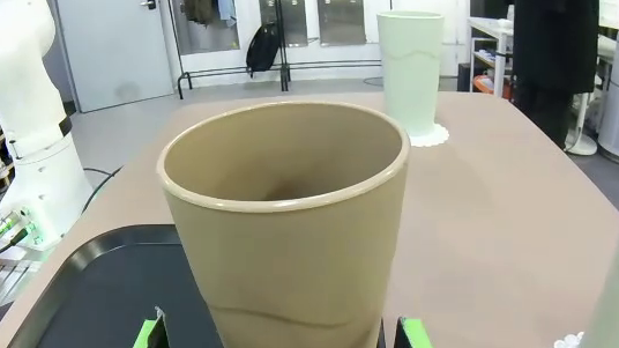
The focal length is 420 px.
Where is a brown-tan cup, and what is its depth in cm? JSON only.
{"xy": [247, 186], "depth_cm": 18.1}
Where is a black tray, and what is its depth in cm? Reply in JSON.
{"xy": [79, 333], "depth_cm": 28.3}
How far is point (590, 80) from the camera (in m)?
1.473
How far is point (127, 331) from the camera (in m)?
0.283
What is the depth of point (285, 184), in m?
0.185
